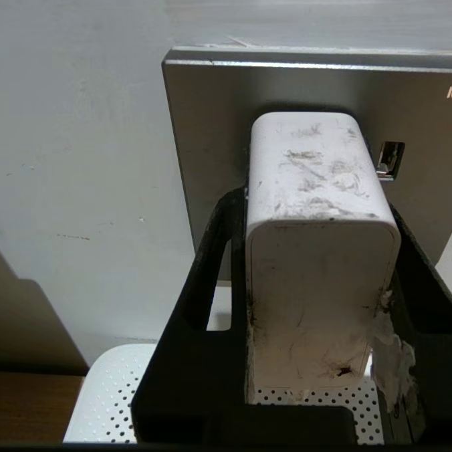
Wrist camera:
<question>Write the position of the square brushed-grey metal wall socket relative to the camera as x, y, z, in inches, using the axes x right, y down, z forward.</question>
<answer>[1.6, -1.2, 4.4]</answer>
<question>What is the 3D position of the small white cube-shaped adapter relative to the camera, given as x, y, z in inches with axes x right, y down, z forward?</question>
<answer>[0.4, 0.1, 3.5]</answer>
